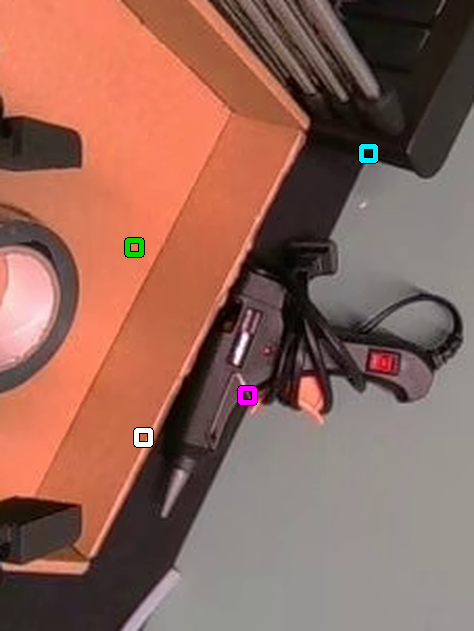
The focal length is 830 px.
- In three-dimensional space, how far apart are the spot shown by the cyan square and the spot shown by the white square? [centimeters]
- The straight-line distance between the spot shown by the cyan square and the spot shown by the white square is 14.7 centimetres.
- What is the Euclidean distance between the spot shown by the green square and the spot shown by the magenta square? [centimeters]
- The Euclidean distance from the spot shown by the green square to the spot shown by the magenta square measures 9.2 centimetres.
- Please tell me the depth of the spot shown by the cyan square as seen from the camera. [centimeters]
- The estimated depth of the spot shown by the cyan square from the camera is 33.5 centimetres.
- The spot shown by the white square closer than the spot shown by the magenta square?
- yep
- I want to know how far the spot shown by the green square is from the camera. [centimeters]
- The depth of the spot shown by the green square is 34.2 centimetres.
